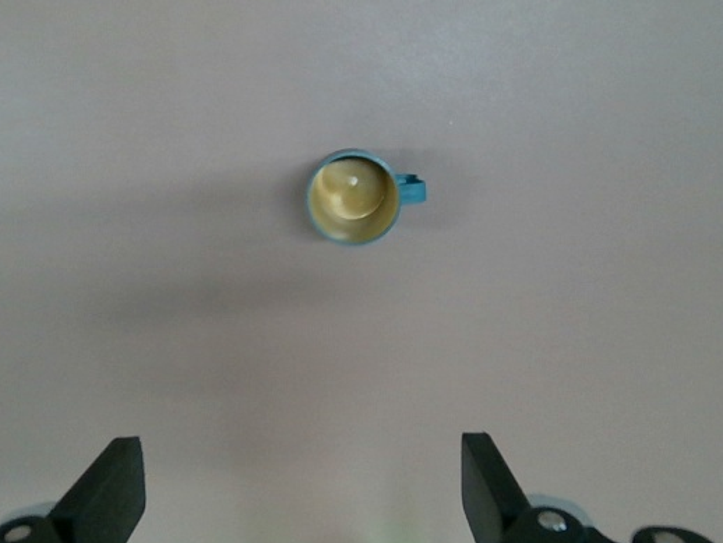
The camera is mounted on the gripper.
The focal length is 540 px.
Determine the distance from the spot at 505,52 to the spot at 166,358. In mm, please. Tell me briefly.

Best guess: 487mm.

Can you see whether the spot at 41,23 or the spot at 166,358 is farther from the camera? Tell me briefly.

The spot at 166,358 sits farther back.

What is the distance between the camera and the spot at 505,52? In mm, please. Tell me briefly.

Roughly 524mm from the viewpoint.

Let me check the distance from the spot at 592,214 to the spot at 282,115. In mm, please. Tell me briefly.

Estimated: 338mm.

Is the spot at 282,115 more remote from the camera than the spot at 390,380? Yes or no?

No

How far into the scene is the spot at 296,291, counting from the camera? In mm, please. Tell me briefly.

About 590mm from the camera.

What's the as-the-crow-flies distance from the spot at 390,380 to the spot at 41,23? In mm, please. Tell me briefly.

About 520mm apart.

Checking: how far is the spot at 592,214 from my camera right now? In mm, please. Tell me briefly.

The spot at 592,214 sits about 572mm away.

